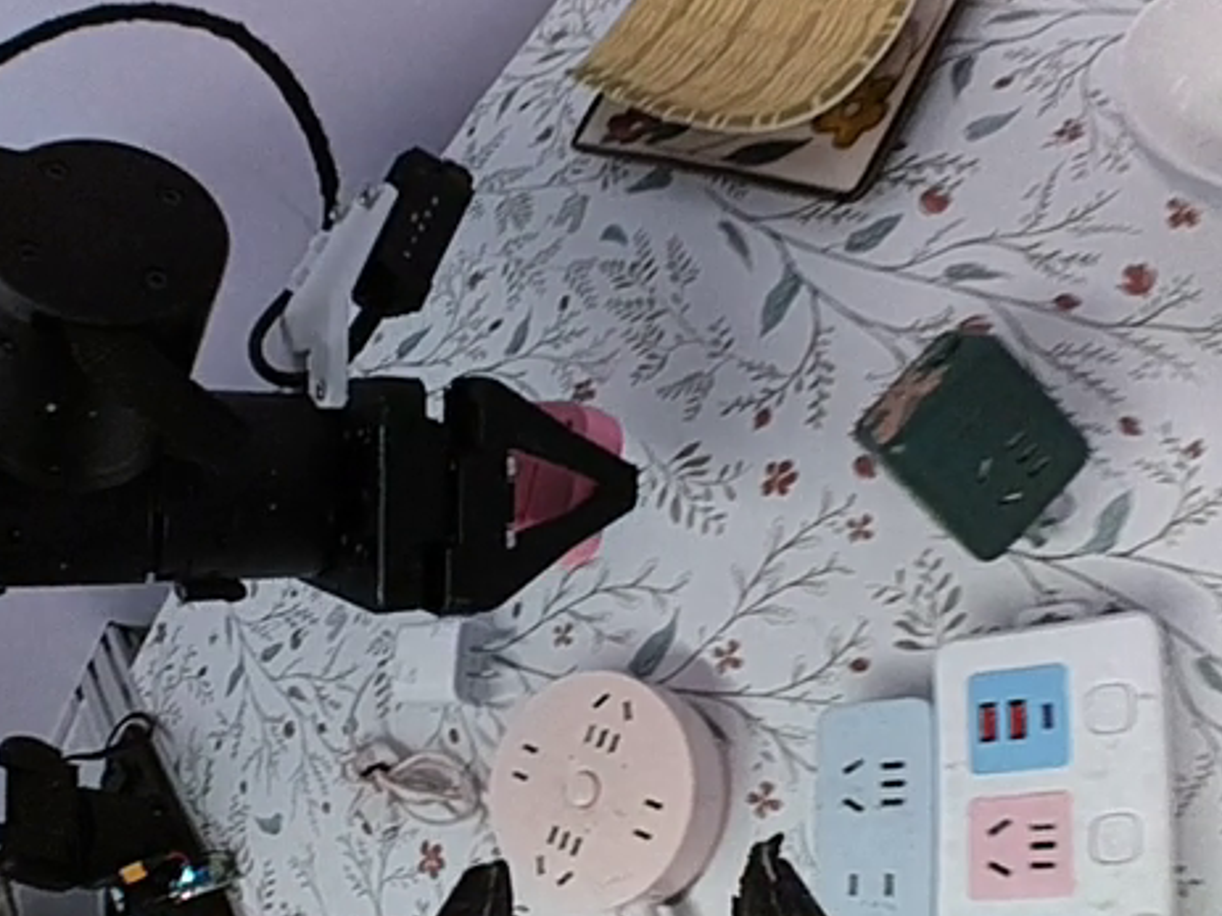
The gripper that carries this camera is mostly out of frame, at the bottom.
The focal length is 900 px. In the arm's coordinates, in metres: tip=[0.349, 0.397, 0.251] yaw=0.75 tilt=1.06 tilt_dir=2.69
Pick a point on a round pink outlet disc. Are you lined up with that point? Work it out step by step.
Round pink outlet disc: pixel (605, 787)
Going straight down, the gripper lands at: (986, 866)
Offset right in the image ≈ -0.145 m
Offset up in the image ≈ 0.045 m
Image right, in the arm's axes = (cos(yaw), sin(yaw)) = (cos(0.75), sin(0.75)) = (0.732, 0.682)
Image up, in the arm's axes = (-sin(yaw), cos(yaw)) = (-0.682, 0.732)
Move = offset right · image right + offset up · image up = -0.145 · (0.732, 0.682) + 0.045 · (-0.682, 0.732) = (-0.137, -0.066) m
New position = tip + move = (0.349, 0.397) + (-0.137, -0.066) = (0.212, 0.331) m
Length of the move = √((-0.137)² + (-0.066)²) = 0.152 m
Lined up (within 0.02 m)? 0.152 ≥ 0.02, so no
